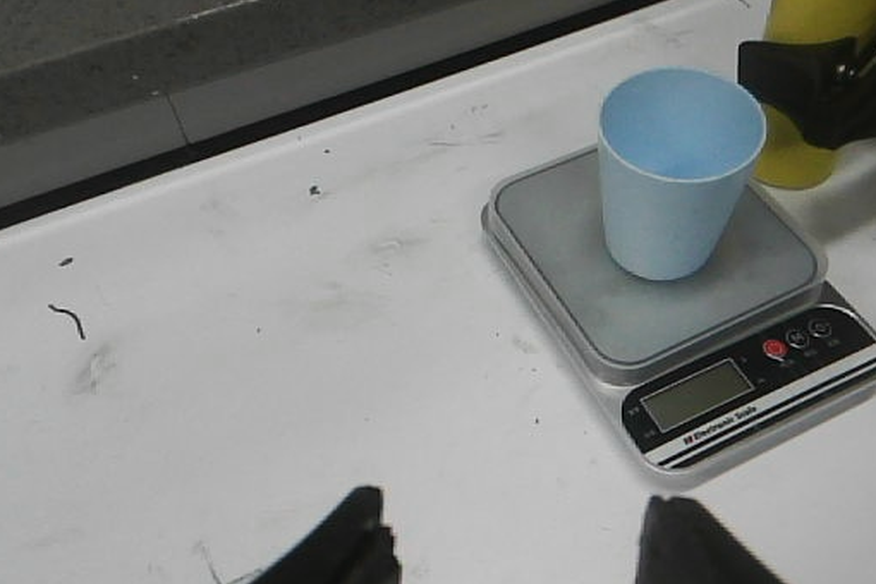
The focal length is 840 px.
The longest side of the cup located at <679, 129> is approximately 0.10m.
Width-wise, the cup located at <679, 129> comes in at 0.07m.
